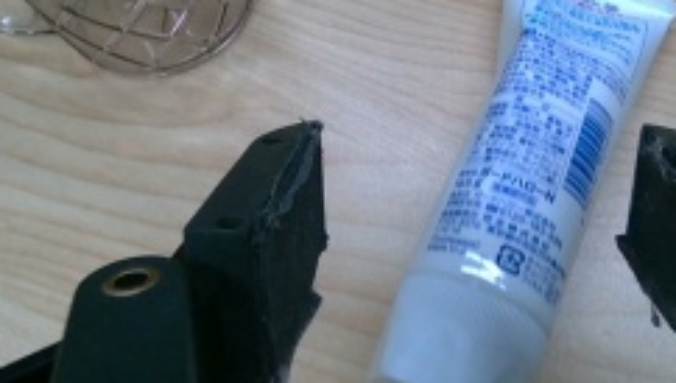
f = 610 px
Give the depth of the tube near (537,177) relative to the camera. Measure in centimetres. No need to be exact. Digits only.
14
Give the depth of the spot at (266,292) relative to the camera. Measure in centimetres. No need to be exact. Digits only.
8
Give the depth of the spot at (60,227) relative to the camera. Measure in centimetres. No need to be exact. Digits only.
20
